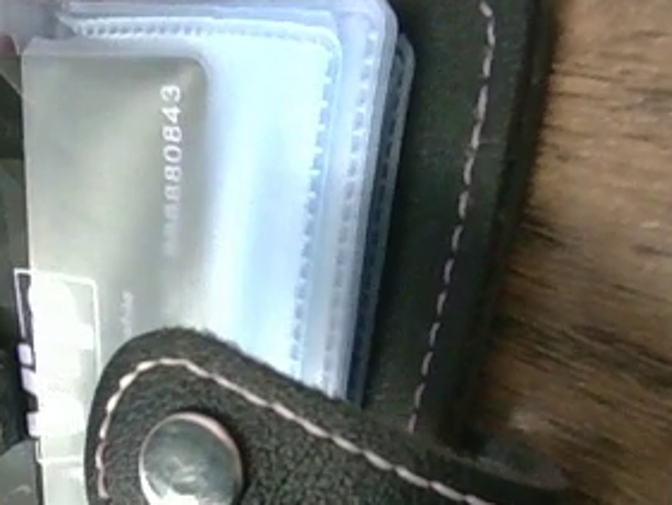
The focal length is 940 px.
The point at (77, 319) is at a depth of 12.0 cm.
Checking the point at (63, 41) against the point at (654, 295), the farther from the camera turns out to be the point at (63, 41).
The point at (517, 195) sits 8.5 cm from the camera.
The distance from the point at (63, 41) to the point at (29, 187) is 1.9 cm.
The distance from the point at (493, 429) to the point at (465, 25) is 3.6 cm.
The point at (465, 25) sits 8.5 cm from the camera.
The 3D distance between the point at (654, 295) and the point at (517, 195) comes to 1.5 cm.
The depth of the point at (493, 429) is 8.8 cm.
